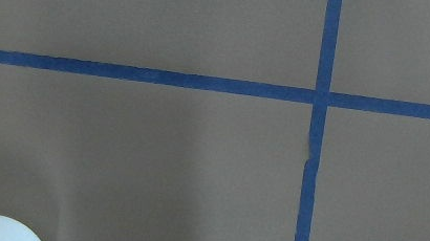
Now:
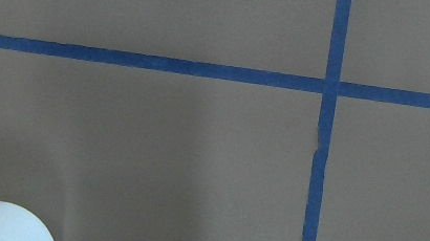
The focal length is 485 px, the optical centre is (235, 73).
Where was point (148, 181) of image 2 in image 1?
[141, 193]
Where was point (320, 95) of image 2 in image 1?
[310, 106]
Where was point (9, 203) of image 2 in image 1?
[3, 216]
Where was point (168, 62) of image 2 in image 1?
[160, 74]
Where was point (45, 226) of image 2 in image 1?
[39, 239]
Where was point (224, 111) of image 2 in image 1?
[216, 122]
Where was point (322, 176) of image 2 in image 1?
[313, 186]
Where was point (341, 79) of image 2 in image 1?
[331, 89]
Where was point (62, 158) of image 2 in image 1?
[55, 171]
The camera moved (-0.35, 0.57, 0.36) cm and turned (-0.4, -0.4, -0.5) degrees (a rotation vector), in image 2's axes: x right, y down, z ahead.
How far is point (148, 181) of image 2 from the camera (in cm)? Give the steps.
Match in image 1: (141, 193)
Lens distortion: small
With the camera's turn undone = (141, 193) rotated by (0.4, 0.4, 0.5) degrees = (144, 188)
Shift in y = 188 - 181 = 7 px, too small to triangulate
Depth by eye: about 33.8 cm
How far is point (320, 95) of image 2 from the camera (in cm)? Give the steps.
Match in image 1: (310, 106)
Lens distortion: small
With the camera's turn undone = (310, 106) rotated by (0.4, 0.4, 0.5) degrees = (313, 103)
Shift in y = 103 - 95 = 8 px, too small to triangulate
Depth by eye: about 33.4 cm
